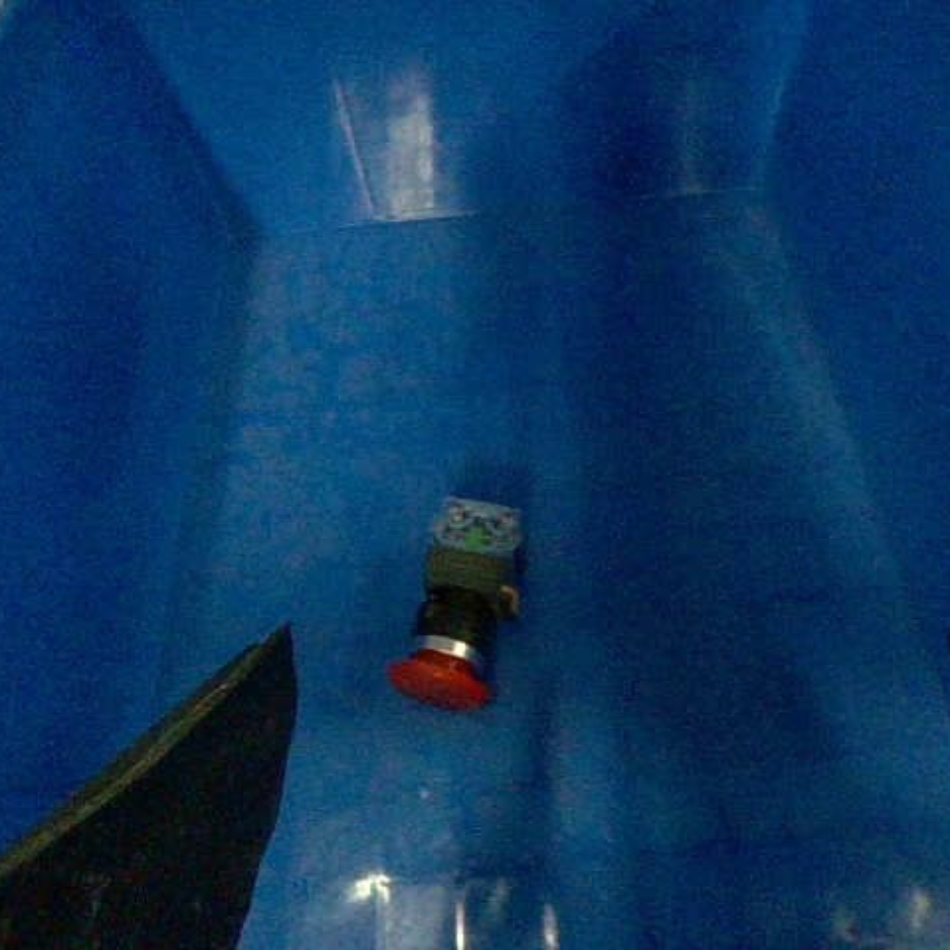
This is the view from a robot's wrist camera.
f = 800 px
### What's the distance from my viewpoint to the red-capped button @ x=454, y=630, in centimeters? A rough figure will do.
29cm

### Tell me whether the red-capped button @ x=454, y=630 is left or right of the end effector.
left

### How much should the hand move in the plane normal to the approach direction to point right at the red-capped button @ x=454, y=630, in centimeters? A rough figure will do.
left by 4cm and down by 12cm

